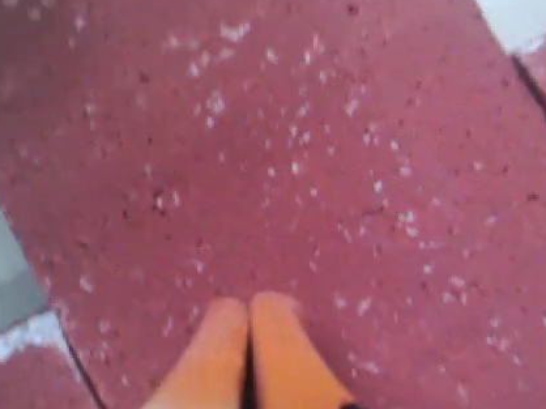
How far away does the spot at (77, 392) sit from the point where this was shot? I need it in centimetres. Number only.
14.7
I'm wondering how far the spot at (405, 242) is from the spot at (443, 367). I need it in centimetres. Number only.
2.8
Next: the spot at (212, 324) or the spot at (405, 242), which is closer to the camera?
spot at (212, 324)
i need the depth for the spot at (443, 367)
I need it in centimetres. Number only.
14.3
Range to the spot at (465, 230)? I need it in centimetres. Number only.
14.1
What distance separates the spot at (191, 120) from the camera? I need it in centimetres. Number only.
14.2
